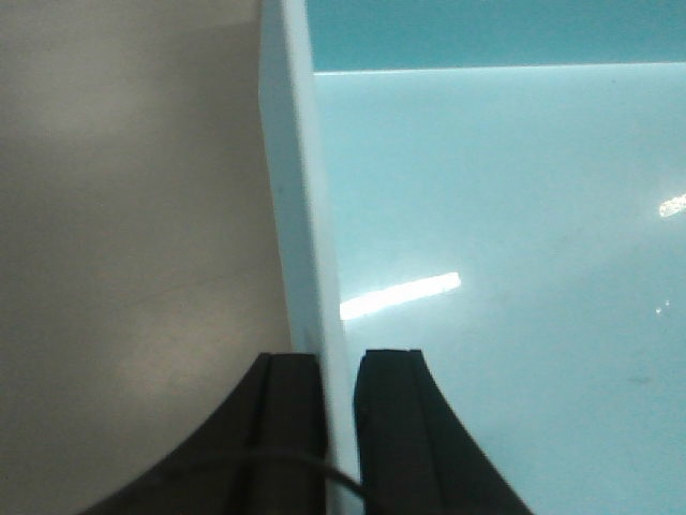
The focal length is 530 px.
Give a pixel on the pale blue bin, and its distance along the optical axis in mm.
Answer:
[493, 269], 215 mm

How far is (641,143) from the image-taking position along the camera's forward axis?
0.769ft

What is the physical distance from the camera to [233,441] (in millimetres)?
81

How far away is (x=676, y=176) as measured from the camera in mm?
232

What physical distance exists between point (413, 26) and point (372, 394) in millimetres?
162

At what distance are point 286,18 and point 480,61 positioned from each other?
127mm

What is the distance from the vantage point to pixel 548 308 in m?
0.217

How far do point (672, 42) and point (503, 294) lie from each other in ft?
0.454

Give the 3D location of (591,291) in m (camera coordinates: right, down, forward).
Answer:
(0.107, 0.024, 0.218)

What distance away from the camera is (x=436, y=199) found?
8.60 inches

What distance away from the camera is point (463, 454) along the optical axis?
79mm

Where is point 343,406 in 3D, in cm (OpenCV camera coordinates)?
(0.2, 3.2, 9.8)

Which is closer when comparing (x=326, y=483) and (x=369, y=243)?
(x=326, y=483)

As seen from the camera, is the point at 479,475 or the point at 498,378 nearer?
the point at 479,475

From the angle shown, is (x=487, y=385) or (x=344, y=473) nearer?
(x=344, y=473)

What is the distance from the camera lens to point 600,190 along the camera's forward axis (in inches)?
8.83

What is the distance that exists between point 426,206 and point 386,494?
6.27 inches

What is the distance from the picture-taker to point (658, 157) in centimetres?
23.5
